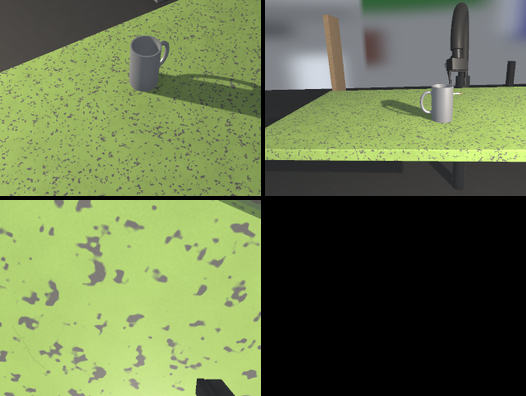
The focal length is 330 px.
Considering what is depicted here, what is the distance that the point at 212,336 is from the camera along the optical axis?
13.6 centimetres

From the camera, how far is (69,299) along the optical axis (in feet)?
0.409

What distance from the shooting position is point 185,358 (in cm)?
14.1

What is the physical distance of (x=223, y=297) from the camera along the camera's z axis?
0.419 feet

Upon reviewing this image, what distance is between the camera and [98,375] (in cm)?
14.5

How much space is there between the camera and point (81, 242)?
11.4cm

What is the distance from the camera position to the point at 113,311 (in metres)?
0.128

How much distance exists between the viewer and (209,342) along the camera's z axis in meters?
0.138
